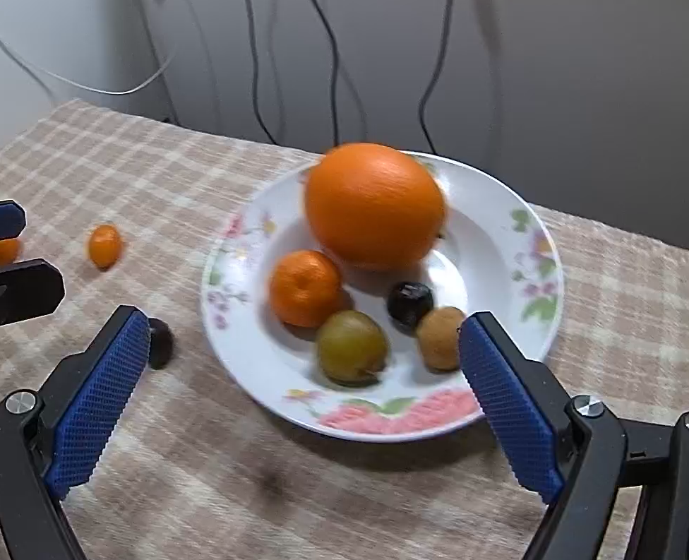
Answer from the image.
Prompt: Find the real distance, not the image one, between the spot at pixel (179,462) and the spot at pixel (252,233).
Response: It's about 12.9 centimetres.

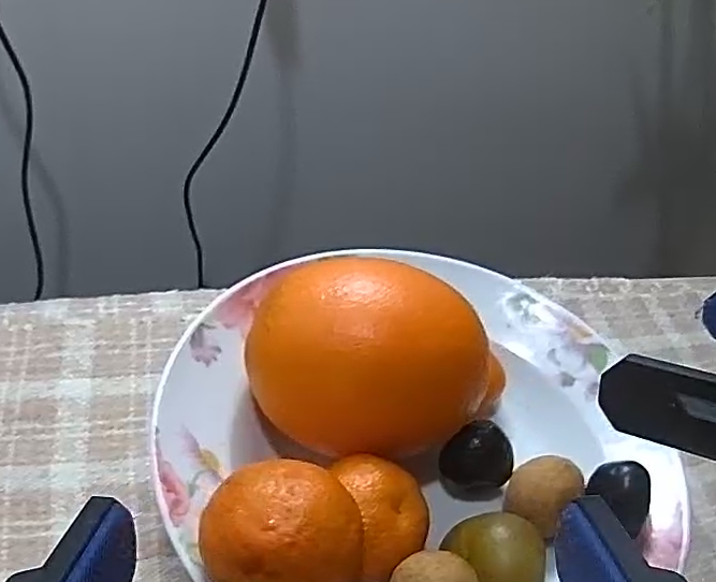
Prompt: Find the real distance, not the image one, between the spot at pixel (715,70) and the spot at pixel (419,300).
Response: It's about 46.2 centimetres.

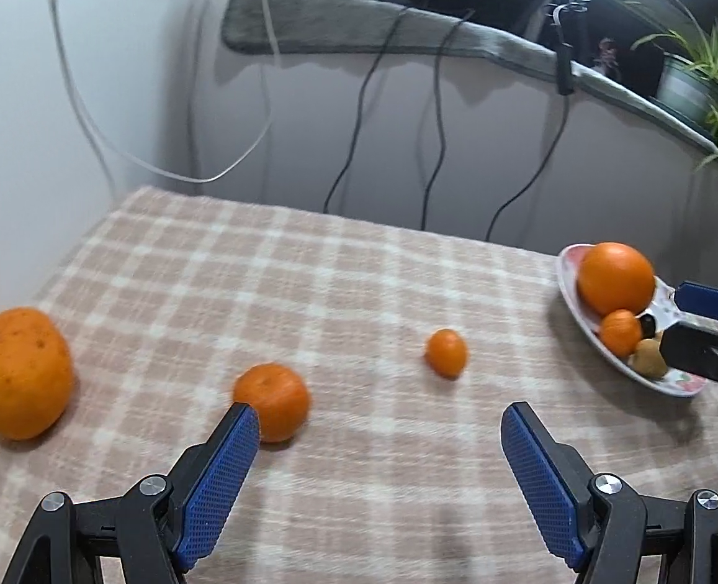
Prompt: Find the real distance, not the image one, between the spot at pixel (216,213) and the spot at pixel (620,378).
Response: It's about 36.2 centimetres.

